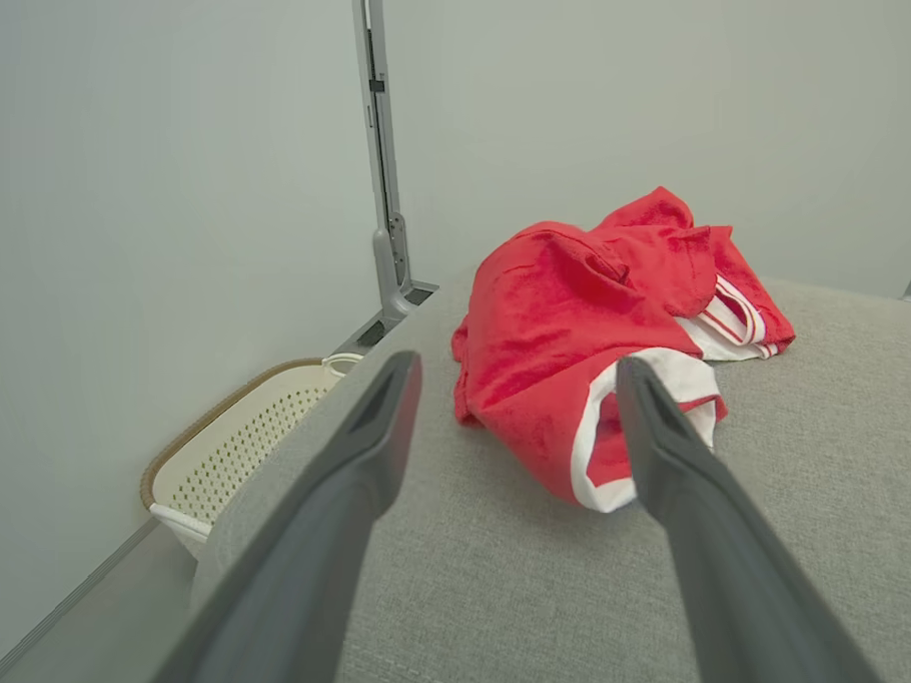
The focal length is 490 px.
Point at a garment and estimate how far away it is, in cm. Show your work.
Position in the image: (639, 286)
Opposite edges: (498, 248), (718, 420)
Size in the image = √((718 − 498)² + (420 − 248)²) = 279 px
True size ≈ 17.0 cm
Depth = focal length × true size / size in the image = 490 × 17.0 / 279 = 29.9 cm
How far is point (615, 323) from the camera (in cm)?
29.0
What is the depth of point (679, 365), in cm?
28.3
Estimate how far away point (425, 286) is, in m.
1.135
